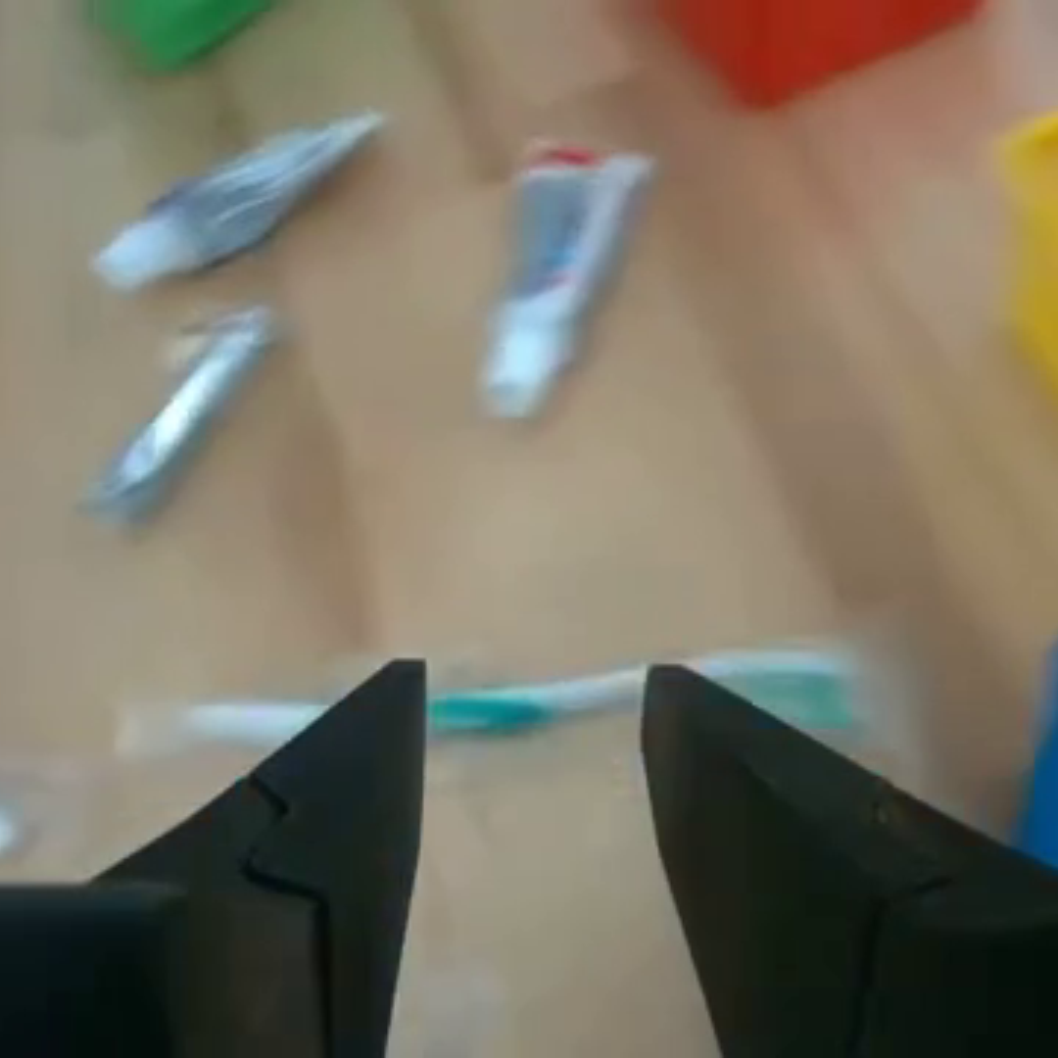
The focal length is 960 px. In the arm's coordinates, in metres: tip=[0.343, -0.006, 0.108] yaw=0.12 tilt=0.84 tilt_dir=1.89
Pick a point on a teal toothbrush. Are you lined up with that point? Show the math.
Teal toothbrush: pixel (501, 709)
Spot straight below the gripper: (625, 849)
Gap right in the image ≈ -0.026 m
Gap up in the image ≈ 0.031 m
Image right, in the arm's axes = (cos(yaw), sin(yaw)) = (cos(0.12), sin(0.12)) = (0.993, 0.120)
Image up, in the arm's axes = (-sin(yaw), cos(yaw)) = (-0.120, 0.993)
Move = gap right × image right + gap up × image up = -0.026 × (0.993, 0.120) + 0.031 × (-0.120, 0.993) = (-0.030, 0.028) m
New position = tip + move = (0.343, -0.006) + (-0.030, 0.028) = (0.313, 0.022) m
Distance to move = √((-0.030)² + 0.028²) = 0.041 m
Lined up (within 0.02 m)? 0.041 ≥ 0.02, so no
